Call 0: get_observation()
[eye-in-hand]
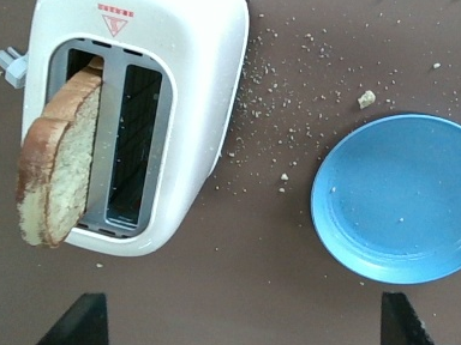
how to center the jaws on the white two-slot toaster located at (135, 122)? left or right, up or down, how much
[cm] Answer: 9.9 cm left and 4.8 cm up to line up with the white two-slot toaster located at (135, 122).
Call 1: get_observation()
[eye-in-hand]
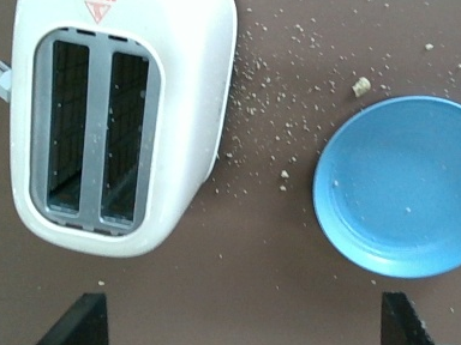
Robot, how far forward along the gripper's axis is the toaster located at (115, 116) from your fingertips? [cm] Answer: That'd be 17.1 cm.
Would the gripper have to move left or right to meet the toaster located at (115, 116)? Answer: Pretty sure it's left.
